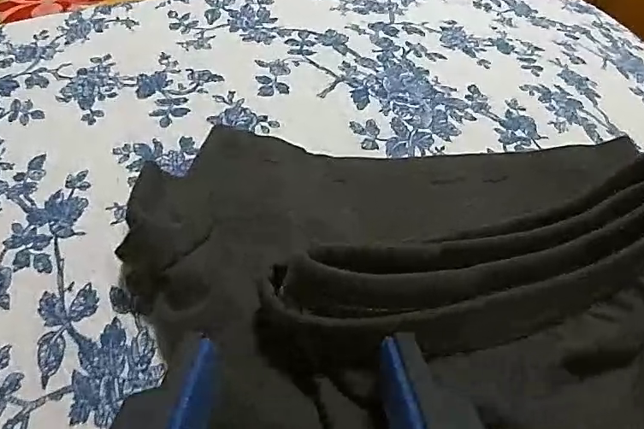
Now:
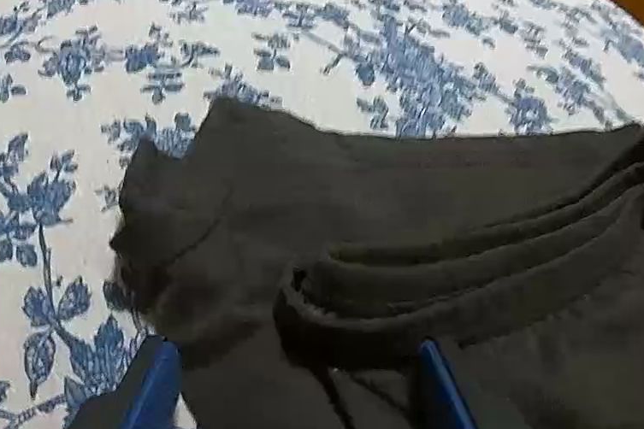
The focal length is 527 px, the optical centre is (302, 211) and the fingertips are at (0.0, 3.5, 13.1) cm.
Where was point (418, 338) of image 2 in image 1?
[383, 335]
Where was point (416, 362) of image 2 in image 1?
[378, 358]
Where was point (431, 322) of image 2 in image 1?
[402, 325]
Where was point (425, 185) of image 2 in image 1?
[404, 203]
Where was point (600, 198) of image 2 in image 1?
[600, 215]
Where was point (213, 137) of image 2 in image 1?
[209, 161]
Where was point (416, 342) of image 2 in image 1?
[380, 339]
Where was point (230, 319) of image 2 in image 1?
[218, 318]
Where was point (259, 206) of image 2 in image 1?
[251, 220]
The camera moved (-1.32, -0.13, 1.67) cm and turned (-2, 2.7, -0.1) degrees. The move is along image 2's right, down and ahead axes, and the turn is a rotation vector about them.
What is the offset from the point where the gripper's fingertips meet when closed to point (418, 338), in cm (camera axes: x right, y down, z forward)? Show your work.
In image 1: (383, 335)
Lens distortion: small
Corrected for the turn = (383, 335) rotated by (2, -2.7, 0.1) degrees = (357, 315)
Shift in x = 357 - 418 = -61 px
Pixels from centre = 357 - 302 = 55 px
Depth = (focal length * move right - pixels from centre * move ahead) / shift = (527 * (-1.32) - 55 * 1.67) / (-61) = (-695.64 - 91.85) / (-61) = -787.49 / (-61) = 12.9 cm
Right of the camera ≈ 3.0 cm
Down from the camera ≈ 3.2 cm
From the fingertips = (right, down, depth) - fingertips = (3.0, 3.2, 12.9) - (0.0, 3.5, 13.1) = (3.0, -0.3, -0.2) cm
Is that point where the fingertips would close? maybe
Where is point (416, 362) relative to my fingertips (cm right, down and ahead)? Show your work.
In image 1: (378, 358)
Lens distortion: small
Corrected for the turn = (378, 358) rotated by (2, -2.7, 0.1) degrees = (352, 338)
Shift in x = 352 - 416 = -64 px
Pixels from centre = 352 - 302 = 50 px
Depth = (focal length * move right - pixels from centre * move ahead) / shift = (527 * (-1.32) - 50 * 1.67) / (-64) = (-695.64 - 83.5) / (-64) = -779.14 / (-64) = 12.2 cm
Right of the camera ≈ 2.8 cm
Down from the camera ≈ 3.7 cm
From the fingertips = (right, down, depth) - fingertips = (2.8, 3.7, 12.2) - (0.0, 3.5, 13.1) = (2.8, 0.2, -0.9) cm
Is that point where the fingertips would close? maybe
